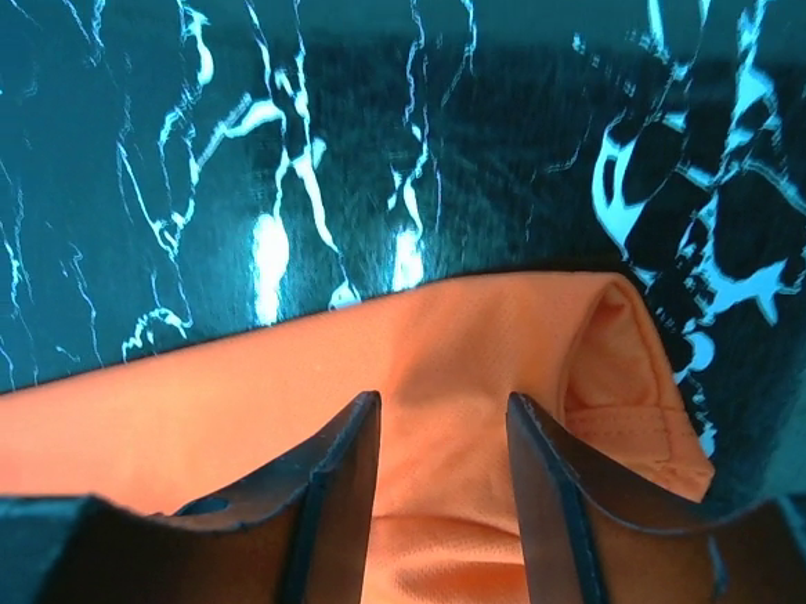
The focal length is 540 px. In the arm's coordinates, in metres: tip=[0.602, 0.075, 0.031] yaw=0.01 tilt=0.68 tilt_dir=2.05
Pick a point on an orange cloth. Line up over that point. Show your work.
Orange cloth: at (155, 431)
Going straight down, the gripper lands at: (447, 397)
Error right in the picture ≈ -0.128 m
Error up in the picture ≈ -0.037 m
Picture right, in the arm's axes = (cos(yaw), sin(yaw)) = (cos(0.01), sin(0.01)) = (1.000, 0.010)
Picture up, in the arm's axes = (-sin(yaw), cos(yaw)) = (-0.010, 1.000)
Move = error right × picture right + error up × picture up = -0.128 × (1.000, 0.010) + (-0.037) × (-0.010, 1.000) = (-0.128, -0.038) m
Goal = tip + move = (0.602, 0.075) + (-0.128, -0.038) = (0.474, 0.037) m
Length of the move = √((-0.128)² + (-0.038)²) = 0.134 m
Lined up to begin with (within 0.02 m)? 0.134 ≥ 0.02, so no
